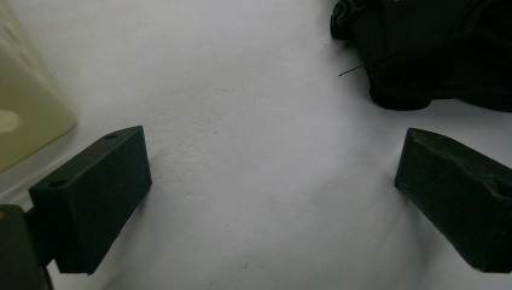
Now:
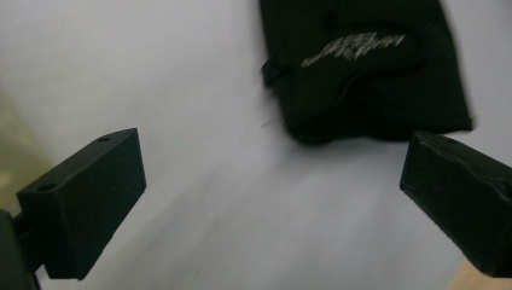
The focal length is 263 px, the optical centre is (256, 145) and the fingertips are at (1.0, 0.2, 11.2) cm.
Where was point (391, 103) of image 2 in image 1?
out of view
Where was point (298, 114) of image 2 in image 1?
[397, 55]
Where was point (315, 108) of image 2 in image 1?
[421, 48]
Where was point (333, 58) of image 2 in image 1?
out of view
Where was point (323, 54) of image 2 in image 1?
out of view
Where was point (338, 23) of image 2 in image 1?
out of view
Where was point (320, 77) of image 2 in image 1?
[425, 10]
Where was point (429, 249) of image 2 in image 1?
out of view
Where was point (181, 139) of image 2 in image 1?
[230, 94]
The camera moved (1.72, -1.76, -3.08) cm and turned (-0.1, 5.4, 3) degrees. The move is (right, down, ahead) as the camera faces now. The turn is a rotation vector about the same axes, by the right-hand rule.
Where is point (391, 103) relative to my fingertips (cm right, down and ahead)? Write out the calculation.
Match in image 1: out of view, so can't triangulate
Depth ≈ 12.0 cm
Right of the camera = (x − centre x) × depth / focal length = (391 − 256) × 12.0 / 263 = 6.2 cm
Down from the camera = (y − centre y) × depth / focal length = (103 − 145) × 12.0 / 263 = -1.9 cm
Offset = (right, down, depth) − fingertips = (6.2, -1.9, 12.0) − (1.0, 0.2, 11.2) = (5.2, -2.1, 0.8) cm
Between the fingers? no
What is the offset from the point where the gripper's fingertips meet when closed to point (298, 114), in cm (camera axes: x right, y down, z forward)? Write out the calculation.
Match in image 1: (397, 55)
Lens distortion: small
Corrected for the turn = (397, 55) rotated by (0.1, -5.4, -3) degrees = (362, 52)
Disparity in x = 362 − 298 = 64 px
Pixels from centre = 362 − 256 = 106 px
Depth = (focal length × move right − pixels from centre × move ahead) / disparity = (263 × 1.72 − 106 × (-3.08)) / 64 = (452.36 − (-326.48)) / 64 = 778.84 / 64 = 12.2 cm
Right of the camera = (x − centre x) × depth / focal length = (298 − 256) × 12.2 / 263 = 1.9 cm
Down from the camera = (y − centre y) × depth / focal length = (114 − 145) × 12.2 / 263 = -1.4 cm
Offset = (right, down, depth) − fingertips = (1.9, -1.4, 12.2) − (1.0, 0.2, 11.2) = (0.9, -1.6, 1.0) cm
Between the fingers? maybe
